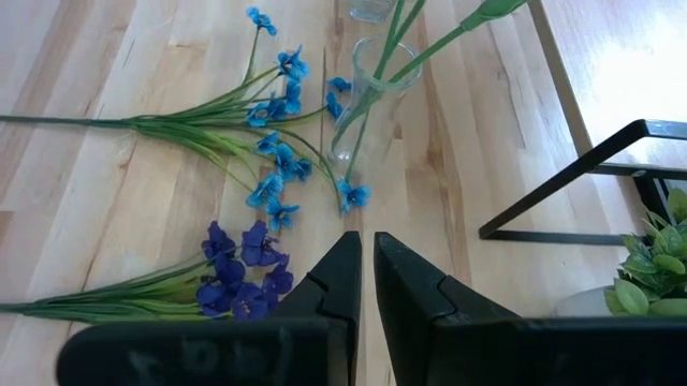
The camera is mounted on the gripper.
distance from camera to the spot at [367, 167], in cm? 35.2cm
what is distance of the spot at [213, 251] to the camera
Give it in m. 0.283m
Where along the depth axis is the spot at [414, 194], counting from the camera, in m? 0.347m
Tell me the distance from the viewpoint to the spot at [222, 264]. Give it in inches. 10.3in
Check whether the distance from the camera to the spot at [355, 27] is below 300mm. No
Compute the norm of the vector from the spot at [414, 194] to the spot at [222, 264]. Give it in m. 0.190m
